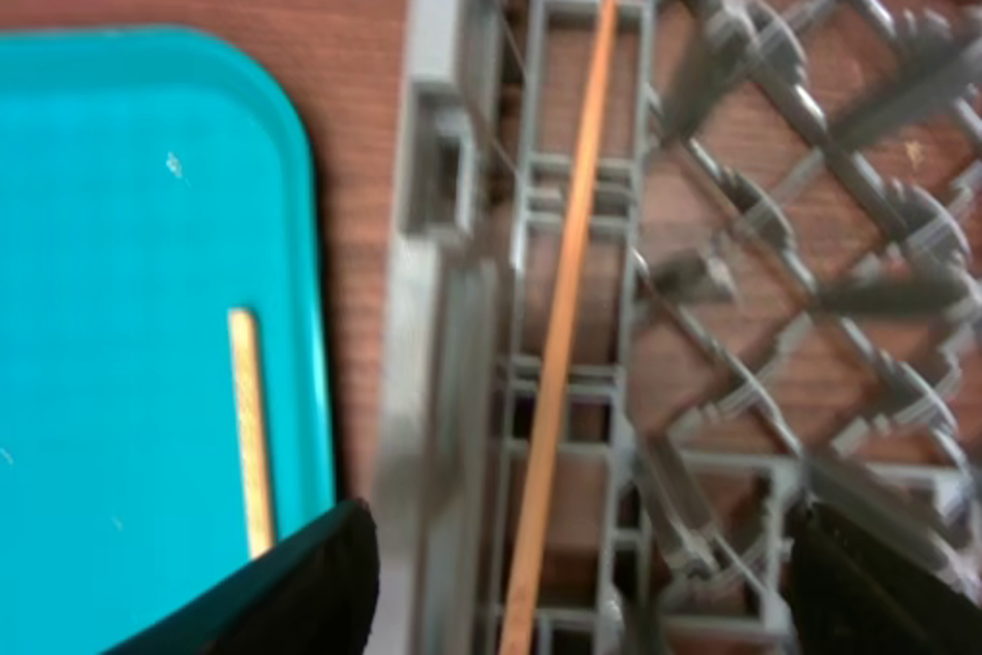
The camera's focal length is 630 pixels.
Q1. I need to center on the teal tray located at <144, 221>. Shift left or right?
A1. left

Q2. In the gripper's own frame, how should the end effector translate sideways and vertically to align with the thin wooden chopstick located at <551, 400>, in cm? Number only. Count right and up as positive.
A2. -1.0, -3.6

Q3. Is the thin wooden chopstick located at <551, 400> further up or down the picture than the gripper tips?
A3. up

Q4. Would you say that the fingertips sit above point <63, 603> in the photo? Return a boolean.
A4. true

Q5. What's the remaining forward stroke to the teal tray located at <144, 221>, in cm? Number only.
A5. 13.1

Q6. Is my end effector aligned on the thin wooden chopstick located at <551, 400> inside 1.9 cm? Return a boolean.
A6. false

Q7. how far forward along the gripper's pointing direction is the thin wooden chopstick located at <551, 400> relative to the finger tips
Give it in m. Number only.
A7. 0.092

